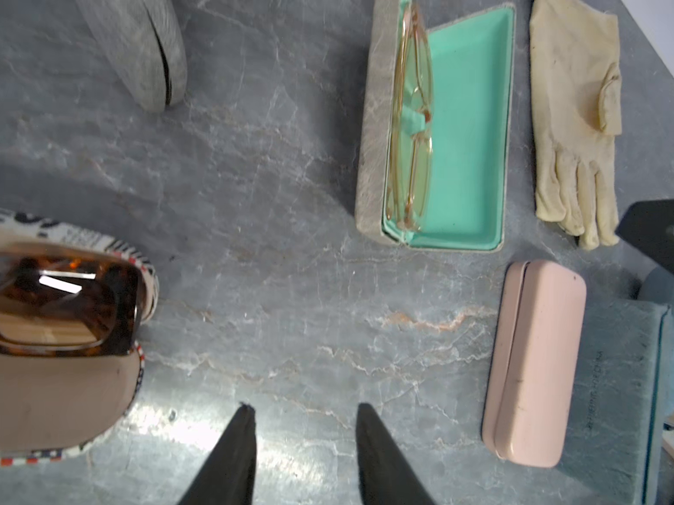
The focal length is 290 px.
Am I, at my fingertips, closer than 0.2m to the cream glove near (575, 121)? -> no
Looking through the wrist camera, do I go up or down to face the case near (464, 134) head-on? -> up
How far to the side of the end effector does the case near (464, 134) lie in meters? No need to be exact. -> right 0.11
Tell me the distance from the viewpoint to the case near (464, 134). I need it in meters. No need to be exact. Digits only. -> 0.20
